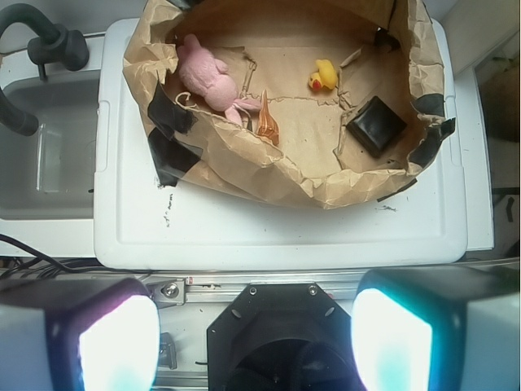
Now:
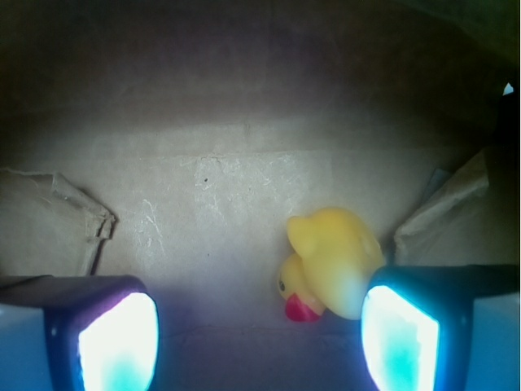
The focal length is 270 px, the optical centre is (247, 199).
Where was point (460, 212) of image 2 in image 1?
[361, 66]
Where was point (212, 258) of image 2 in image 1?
[286, 77]
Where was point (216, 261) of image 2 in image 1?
[287, 78]
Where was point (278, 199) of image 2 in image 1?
[306, 61]
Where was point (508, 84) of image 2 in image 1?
[378, 27]
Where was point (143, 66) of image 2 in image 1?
[269, 17]
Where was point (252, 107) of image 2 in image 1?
[299, 32]
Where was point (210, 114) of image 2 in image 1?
[286, 34]
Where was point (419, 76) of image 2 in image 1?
[350, 25]
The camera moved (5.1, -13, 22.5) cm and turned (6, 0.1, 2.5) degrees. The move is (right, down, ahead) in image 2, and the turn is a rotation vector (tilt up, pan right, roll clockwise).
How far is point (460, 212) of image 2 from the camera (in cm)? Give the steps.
Same point in image 1: (361, 66)
Lens distortion: too large to triangulate
Depth by eye ≈ 8.8 cm
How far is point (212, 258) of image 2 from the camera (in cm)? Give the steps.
Same point in image 1: (286, 77)
Lens distortion: small
With the camera's turn undone = (286, 77) rotated by (-6, -0.1, -2.5) degrees = (279, 108)
Parallax in y = 108 − 258 = -150 px
Pixels from centre = 108 − 199 = -91 px
Depth = (focal length × move down − pixels from centre × move ahead) / parallax = (270 × (-13) − (-91) × 22.5) / (-150) = (-3510 − (-2047.5)) / (-150) = -1462.5 / (-150) = 9.8 cm
